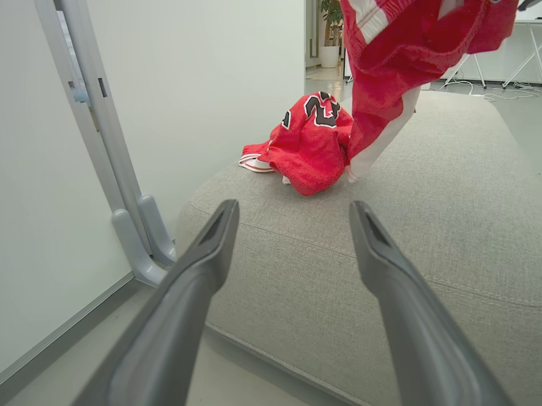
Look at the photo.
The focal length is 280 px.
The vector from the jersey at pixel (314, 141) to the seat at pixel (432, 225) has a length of 0.175m.
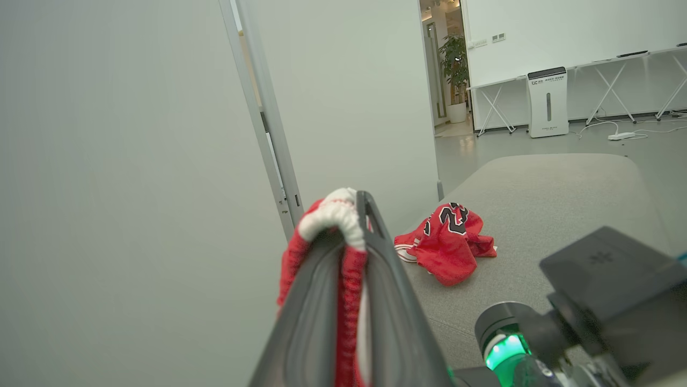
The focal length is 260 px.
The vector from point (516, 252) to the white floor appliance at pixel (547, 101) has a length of 3.149m.
